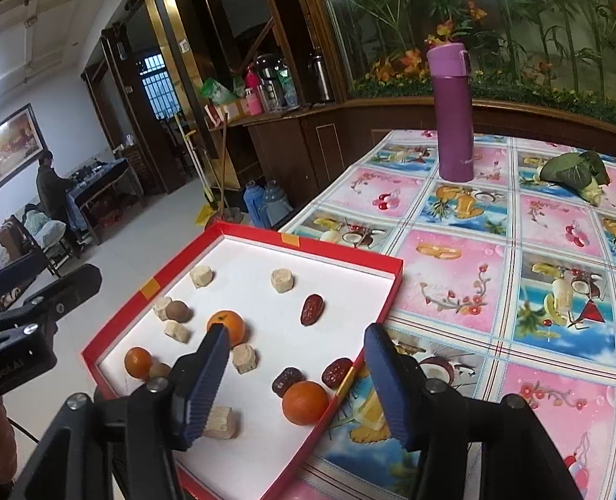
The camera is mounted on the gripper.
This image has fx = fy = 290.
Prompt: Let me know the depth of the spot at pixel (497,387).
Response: 0.167 m from the camera.

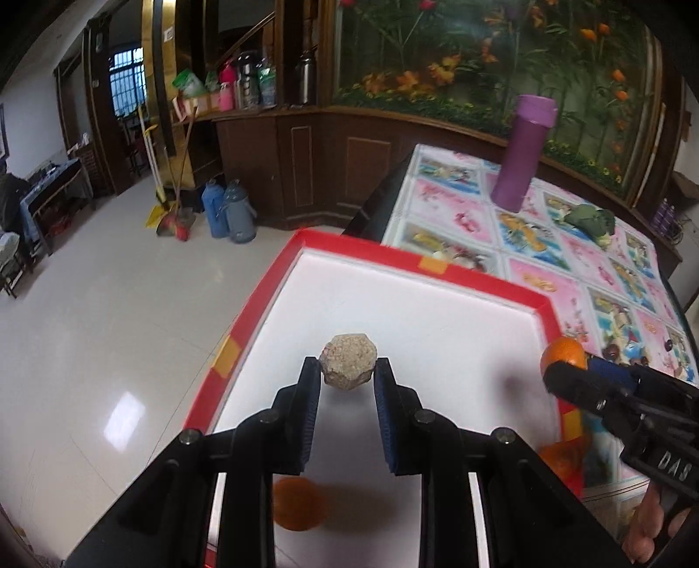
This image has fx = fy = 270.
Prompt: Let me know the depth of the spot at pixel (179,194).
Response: 1.624 m from the camera.

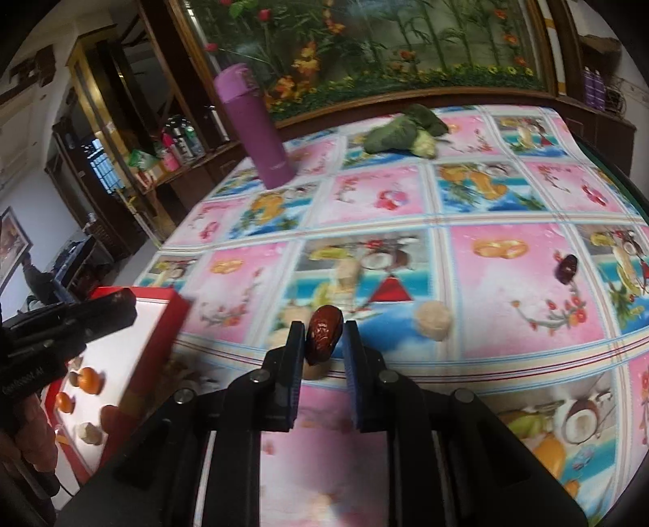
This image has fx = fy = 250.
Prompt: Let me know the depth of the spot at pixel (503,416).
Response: 0.092 m from the camera.

